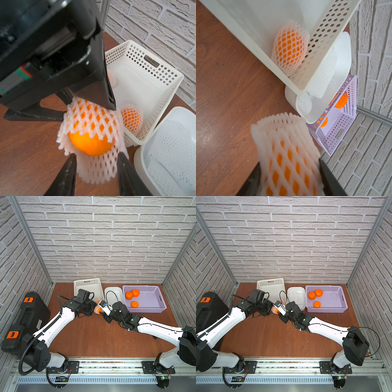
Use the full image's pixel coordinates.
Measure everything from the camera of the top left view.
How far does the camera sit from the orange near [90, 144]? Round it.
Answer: 10 cm.
